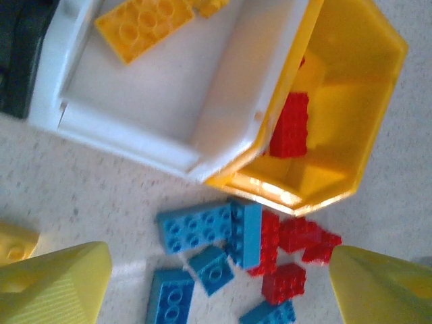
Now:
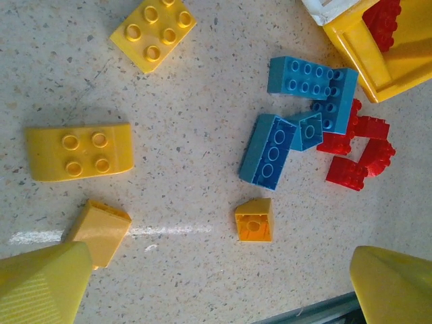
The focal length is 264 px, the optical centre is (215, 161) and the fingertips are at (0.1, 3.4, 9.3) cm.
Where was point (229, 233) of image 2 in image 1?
out of view
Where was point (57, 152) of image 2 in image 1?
out of view
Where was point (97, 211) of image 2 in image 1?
out of view
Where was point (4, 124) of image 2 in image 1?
out of view
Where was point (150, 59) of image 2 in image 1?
out of view
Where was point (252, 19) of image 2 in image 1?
[122, 189]
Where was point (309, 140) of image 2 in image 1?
[217, 282]
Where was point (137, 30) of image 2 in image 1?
out of view
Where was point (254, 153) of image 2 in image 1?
[150, 322]
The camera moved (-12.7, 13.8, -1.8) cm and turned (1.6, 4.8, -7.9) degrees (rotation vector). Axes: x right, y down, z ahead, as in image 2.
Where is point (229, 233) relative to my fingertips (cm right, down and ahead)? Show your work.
In image 1: out of view, so can't triangulate
Depth by eye ≈ 25.8 cm
Right of the camera = (x - centre x) × depth / focal length = (229 - 215) × 25.8 / 264 = 1.4 cm
Down from the camera = (y - centre y) × depth / focal length = (233 - 161) × 25.8 / 264 = 7.0 cm
Offset = (right, down, depth) - fingertips = (1.4, 7.0, 25.8) - (0.1, 3.4, 9.3) = (1.3, 3.6, 16.5) cm
Is that point where the fingertips would close? no
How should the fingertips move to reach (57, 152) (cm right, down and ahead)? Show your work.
In image 1: out of view, so can't triangulate
Depth by eye ≈ 15.2 cm
Right of the camera ≈ -9.3 cm
Down from the camera ≈ -0.5 cm
Offset = (right, down, depth) - fingertips = (-9.3, -0.5, 15.2) - (0.1, 3.4, 9.3) = (-9.4, -3.9, 5.9) cm
Is that point where the fingertips would close? no
